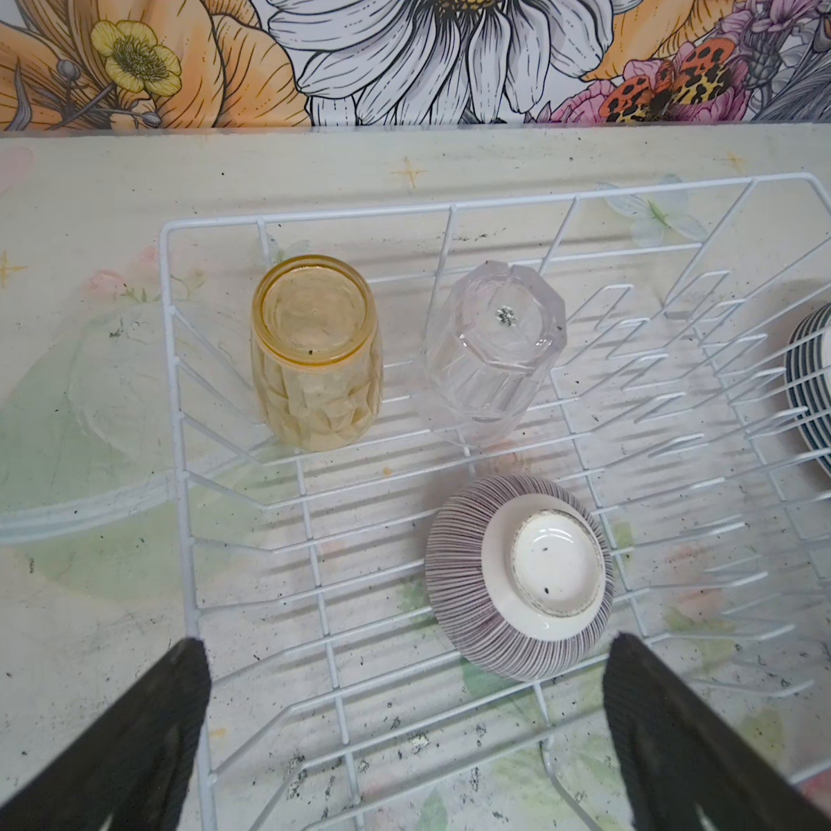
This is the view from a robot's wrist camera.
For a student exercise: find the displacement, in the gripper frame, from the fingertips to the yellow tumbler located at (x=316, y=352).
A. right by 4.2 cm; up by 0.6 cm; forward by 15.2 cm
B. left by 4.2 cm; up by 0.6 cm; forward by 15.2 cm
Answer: B
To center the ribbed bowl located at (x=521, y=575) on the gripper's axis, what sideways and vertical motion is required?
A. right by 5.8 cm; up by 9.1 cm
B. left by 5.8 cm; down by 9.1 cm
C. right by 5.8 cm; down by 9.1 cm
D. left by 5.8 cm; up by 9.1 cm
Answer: C
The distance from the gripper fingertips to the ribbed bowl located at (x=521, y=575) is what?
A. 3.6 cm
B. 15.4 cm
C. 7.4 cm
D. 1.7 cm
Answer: B
